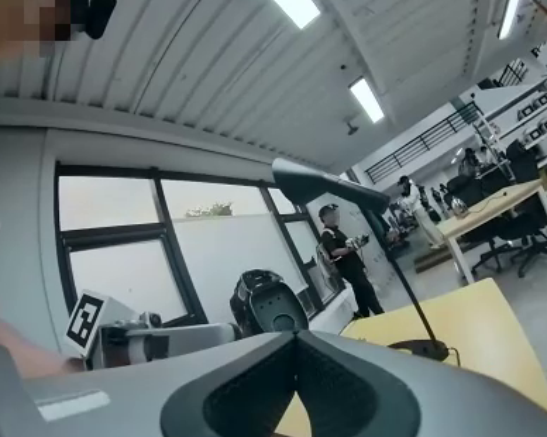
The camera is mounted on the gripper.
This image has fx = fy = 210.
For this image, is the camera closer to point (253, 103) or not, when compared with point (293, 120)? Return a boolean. True
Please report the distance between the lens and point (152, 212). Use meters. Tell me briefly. From the lens, point (152, 212) is about 1.92m away.
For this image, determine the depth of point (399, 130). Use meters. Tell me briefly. The z-distance from the camera to point (399, 130) is 3.75m.
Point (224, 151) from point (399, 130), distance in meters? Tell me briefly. Going straight from point (224, 151) to point (399, 130) covers 3.51m.
